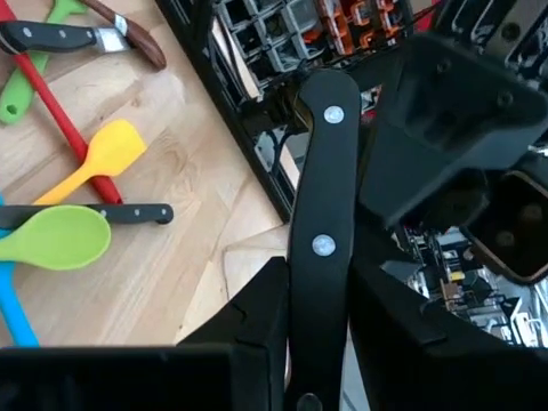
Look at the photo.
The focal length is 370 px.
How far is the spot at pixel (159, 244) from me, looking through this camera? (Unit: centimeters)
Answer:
It's roughly 36.4 cm from the lens.
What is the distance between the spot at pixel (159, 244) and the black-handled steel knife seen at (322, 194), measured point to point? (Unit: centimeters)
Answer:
Approximately 29.6 cm.
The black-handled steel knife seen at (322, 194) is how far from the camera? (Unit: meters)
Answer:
The black-handled steel knife seen at (322, 194) sits about 0.099 m away.
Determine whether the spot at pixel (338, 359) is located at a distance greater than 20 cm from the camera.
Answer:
no
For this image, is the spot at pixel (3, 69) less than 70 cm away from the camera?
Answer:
yes
